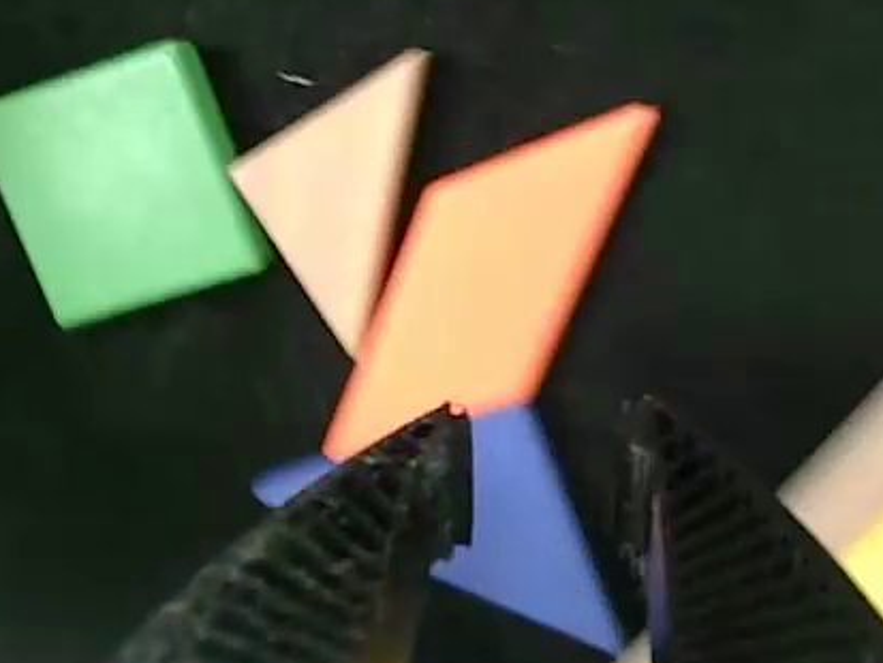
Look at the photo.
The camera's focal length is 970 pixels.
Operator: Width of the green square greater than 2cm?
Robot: yes
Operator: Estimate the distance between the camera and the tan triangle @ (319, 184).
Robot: Estimated at 14.8cm.
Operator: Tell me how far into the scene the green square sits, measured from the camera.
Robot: Depth: 14.6cm.
